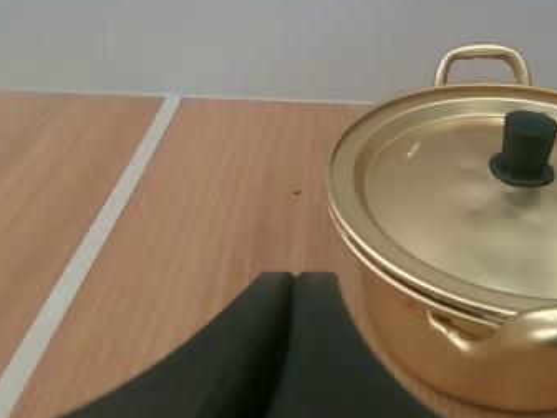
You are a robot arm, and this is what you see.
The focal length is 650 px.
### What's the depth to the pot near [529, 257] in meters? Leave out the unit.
0.230

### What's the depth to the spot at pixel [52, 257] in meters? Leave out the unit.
0.355

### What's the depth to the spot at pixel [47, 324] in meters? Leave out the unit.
0.316

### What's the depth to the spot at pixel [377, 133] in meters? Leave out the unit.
0.302

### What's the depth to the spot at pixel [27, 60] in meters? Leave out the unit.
0.498

